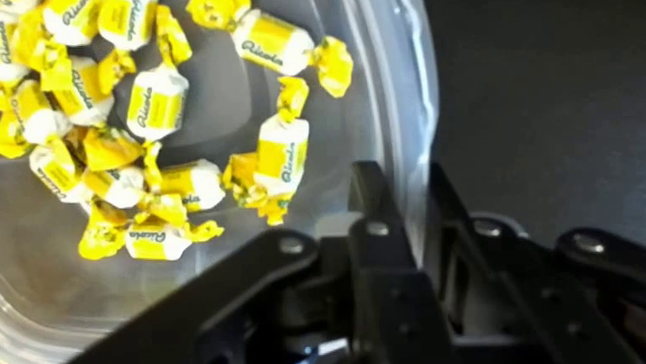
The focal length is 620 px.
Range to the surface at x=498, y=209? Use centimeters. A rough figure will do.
Maybe 25 cm.
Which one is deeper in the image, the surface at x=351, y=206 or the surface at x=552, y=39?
Probably the surface at x=552, y=39.
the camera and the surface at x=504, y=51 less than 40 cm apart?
Yes.
